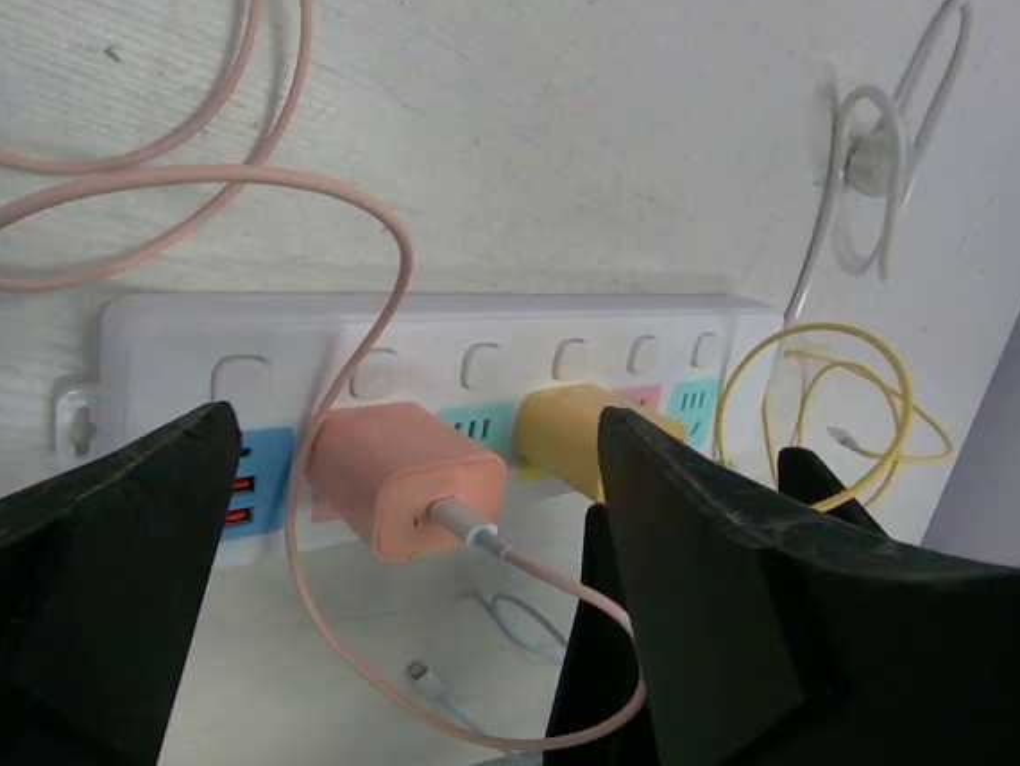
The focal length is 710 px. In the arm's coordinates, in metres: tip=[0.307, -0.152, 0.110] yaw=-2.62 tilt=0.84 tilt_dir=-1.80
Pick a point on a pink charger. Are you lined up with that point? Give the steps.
Pink charger: at (385, 460)
Spot straight below the gripper: (292, 350)
Offset right in the picture: about 0.009 m
Offset up in the picture: about -0.024 m
Picture right, in the arm's axes = (cos(yaw), sin(yaw)) = (cos(-2.62), sin(-2.62)) = (-0.867, -0.498)
Picture up, in the arm's axes = (-sin(yaw), cos(yaw)) = (0.498, -0.867)
Move = offset right * picture right + offset up * picture up = 0.009 * (-0.867, -0.498) + (-0.024) * (0.498, -0.867) = (-0.020, 0.016) m
Target = tip + move = (0.307, -0.152) + (-0.020, 0.016) = (0.287, -0.136) m
Distance to move = sqrt((-0.020)^2 + 0.016^2) = 0.026 m
Lined up (within 0.02 m)? 0.026 >= 0.02, so no
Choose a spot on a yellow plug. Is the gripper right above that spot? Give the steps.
Yellow plug: at (555, 430)
Spot straight below the gripper: (292, 350)
Offset right in the picture: about 0.085 m
Offset up in the picture: about -0.041 m
Picture right, in the arm's axes = (cos(yaw), sin(yaw)) = (cos(-2.62), sin(-2.62)) = (-0.867, -0.498)
Picture up, in the arm's axes = (-sin(yaw), cos(yaw)) = (0.498, -0.867)
Move = offset right * picture right + offset up * picture up = 0.085 * (-0.867, -0.498) + (-0.041) * (0.498, -0.867) = (-0.094, -0.007) m
Target = tip + move = (0.307, -0.152) + (-0.094, -0.007) = (0.213, -0.159) m
Distance to move = sqrt((-0.094)^2 + (-0.007)^2) = 0.094 m
Lined up (within 0.02 m)? 0.094 >= 0.02, so no
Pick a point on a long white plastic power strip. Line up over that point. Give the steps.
Long white plastic power strip: at (464, 355)
Spot straight below the gripper: (292, 350)
Offset right in the picture: about 0.060 m
Offset up in the picture: about -0.014 m
Picture right, in the arm's axes = (cos(yaw), sin(yaw)) = (cos(-2.62), sin(-2.62)) = (-0.867, -0.498)
Picture up, in the arm's axes = (-sin(yaw), cos(yaw)) = (0.498, -0.867)
Move = offset right * picture right + offset up * picture up = 0.060 * (-0.867, -0.498) + (-0.014) * (0.498, -0.867) = (-0.059, -0.018) m
Target = tip + move = (0.307, -0.152) + (-0.059, -0.018) = (0.248, -0.170) m
Distance to move = sqrt((-0.059)^2 + (-0.018)^2) = 0.062 m
Lined up before moving (within 0.02 m)? 0.062 >= 0.02, so no
